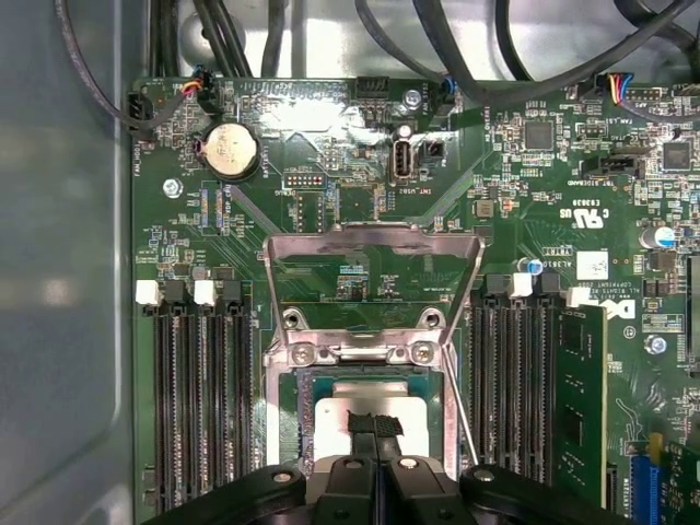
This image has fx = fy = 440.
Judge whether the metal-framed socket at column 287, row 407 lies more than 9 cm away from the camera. yep
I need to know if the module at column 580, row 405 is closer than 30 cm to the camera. yep
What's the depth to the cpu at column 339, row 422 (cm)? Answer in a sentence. The camera depth at the cpu at column 339, row 422 is 16.2 cm.
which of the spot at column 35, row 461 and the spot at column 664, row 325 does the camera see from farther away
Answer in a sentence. In this photo, of the spot at column 35, row 461 and the spot at column 664, row 325, the more distant one is the spot at column 664, row 325.
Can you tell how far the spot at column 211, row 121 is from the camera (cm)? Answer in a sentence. The distance from the camera to the spot at column 211, row 121 is 17.3 cm.
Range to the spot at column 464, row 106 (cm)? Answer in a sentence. The image puts the spot at column 464, row 106 at a depth of 17.7 cm.
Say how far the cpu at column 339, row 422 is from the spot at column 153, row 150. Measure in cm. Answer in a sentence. In the real scene, the cpu at column 339, row 422 and the spot at column 153, row 150 are separated by 12.9 cm, point to point.
